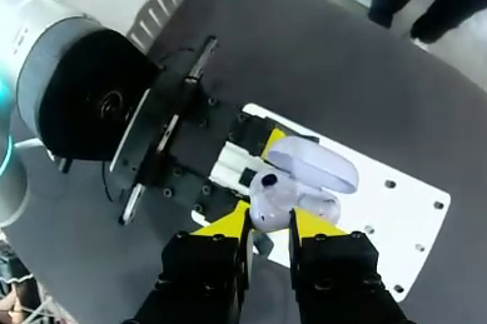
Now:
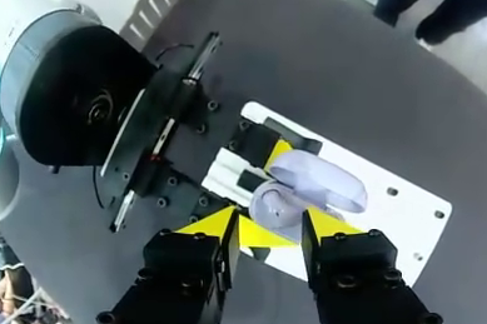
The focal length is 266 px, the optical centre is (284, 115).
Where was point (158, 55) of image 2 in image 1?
[161, 59]
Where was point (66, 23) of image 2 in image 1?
[78, 28]
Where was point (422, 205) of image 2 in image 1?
[421, 197]
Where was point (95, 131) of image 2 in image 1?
[105, 128]
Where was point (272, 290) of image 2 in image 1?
[279, 288]
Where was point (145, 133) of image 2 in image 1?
[152, 128]
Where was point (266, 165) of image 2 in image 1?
[263, 152]
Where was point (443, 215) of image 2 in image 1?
[443, 206]
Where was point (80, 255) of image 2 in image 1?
[88, 261]
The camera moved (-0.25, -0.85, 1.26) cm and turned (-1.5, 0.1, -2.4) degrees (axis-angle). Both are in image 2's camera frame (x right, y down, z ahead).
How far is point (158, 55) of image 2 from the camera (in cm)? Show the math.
In image 1: (161, 59)
Lens distortion: too large to triangulate
Depth ≈ 31.0 cm
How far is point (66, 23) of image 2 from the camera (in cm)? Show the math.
In image 1: (78, 28)
Lens distortion: too large to triangulate
Depth ≈ 7.4 cm
